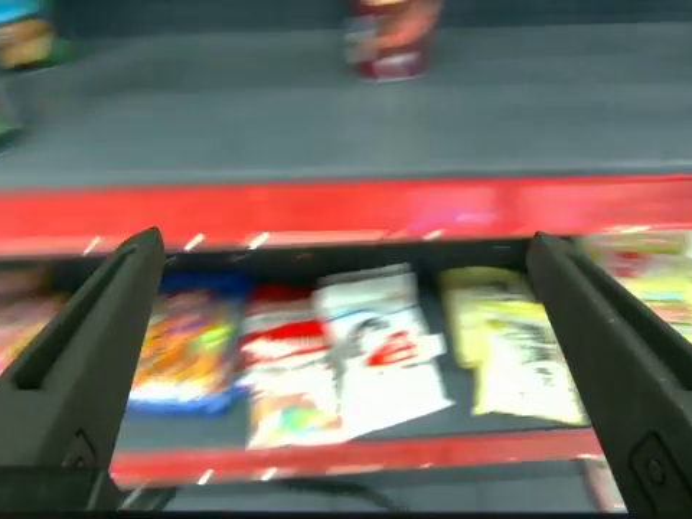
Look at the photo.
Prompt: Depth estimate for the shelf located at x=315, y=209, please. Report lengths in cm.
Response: about 32.2 cm

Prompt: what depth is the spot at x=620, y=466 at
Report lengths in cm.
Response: about 9.5 cm

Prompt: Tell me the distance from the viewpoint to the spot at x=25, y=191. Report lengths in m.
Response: about 0.300 m

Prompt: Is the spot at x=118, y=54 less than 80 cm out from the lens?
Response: yes

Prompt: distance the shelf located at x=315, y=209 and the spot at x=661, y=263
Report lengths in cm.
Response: about 50.9 cm

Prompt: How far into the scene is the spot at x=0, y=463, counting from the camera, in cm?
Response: about 6.2 cm

